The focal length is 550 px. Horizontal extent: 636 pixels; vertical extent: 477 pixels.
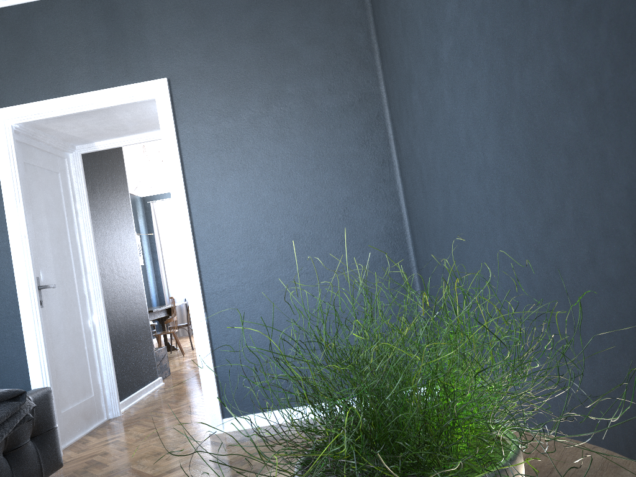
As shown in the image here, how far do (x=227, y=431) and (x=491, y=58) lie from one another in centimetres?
281

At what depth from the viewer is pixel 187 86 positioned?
11.6 ft

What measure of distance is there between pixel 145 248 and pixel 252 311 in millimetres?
8181

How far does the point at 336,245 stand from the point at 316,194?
35 cm

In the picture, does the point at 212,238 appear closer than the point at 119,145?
Yes

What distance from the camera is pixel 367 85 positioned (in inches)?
137

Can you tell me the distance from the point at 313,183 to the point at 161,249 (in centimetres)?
826

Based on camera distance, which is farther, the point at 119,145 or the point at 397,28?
the point at 119,145

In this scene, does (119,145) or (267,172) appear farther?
(119,145)

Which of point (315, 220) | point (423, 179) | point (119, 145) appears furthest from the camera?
point (119, 145)

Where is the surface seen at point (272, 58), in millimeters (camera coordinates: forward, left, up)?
(3522, 292, 1210)

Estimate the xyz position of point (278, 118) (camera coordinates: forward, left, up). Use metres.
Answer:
(3.51, 0.25, 0.82)

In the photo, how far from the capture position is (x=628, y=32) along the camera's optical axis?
2.56ft

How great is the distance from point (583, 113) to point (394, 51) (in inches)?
82.0

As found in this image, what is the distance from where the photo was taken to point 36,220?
388 cm

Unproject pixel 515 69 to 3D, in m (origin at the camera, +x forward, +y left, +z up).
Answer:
(1.23, -0.44, 0.40)

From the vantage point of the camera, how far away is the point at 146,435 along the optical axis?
369cm

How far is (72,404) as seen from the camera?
3.95 m

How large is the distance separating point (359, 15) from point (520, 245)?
2574mm

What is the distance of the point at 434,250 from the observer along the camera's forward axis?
2704 millimetres

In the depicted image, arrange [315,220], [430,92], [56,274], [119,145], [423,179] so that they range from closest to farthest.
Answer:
[430,92] → [423,179] → [315,220] → [56,274] → [119,145]

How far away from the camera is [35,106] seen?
355 cm

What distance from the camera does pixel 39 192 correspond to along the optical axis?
3.99 meters
